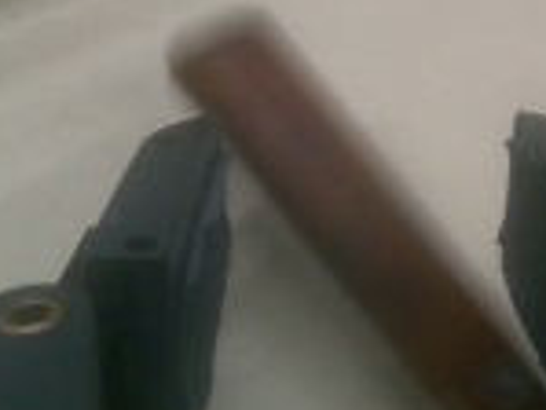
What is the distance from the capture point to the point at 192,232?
0.08 m

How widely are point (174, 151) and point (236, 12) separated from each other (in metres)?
0.07

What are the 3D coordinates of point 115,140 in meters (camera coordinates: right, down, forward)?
(-0.026, -0.011, 0.130)

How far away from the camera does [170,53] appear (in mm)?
141

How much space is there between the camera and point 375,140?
0.14m

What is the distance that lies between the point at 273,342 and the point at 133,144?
1.55 inches

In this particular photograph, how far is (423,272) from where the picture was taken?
0.10 m

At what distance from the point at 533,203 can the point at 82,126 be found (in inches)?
2.90

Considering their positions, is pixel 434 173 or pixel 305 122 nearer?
pixel 305 122

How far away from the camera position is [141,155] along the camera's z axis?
91 millimetres

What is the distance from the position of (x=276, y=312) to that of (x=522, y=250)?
0.04m

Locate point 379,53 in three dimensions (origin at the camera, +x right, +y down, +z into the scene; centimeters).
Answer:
(2.0, -2.9, 15.1)

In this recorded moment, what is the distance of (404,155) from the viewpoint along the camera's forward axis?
0.14 m

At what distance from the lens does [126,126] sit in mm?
132

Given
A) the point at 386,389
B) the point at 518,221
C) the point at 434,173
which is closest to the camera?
the point at 518,221

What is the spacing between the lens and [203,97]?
0.11 m

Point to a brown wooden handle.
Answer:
[375,243]

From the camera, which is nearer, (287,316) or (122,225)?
(122,225)
